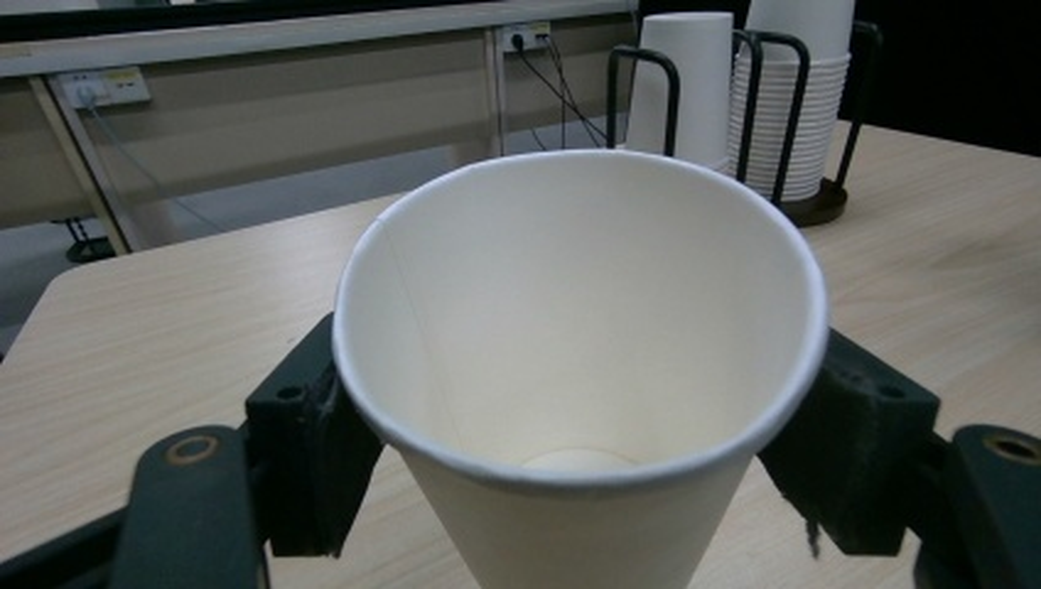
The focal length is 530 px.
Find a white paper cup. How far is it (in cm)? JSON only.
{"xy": [580, 327], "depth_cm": 11.4}
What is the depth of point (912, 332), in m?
0.278
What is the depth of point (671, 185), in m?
0.085
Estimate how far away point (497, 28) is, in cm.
167.4
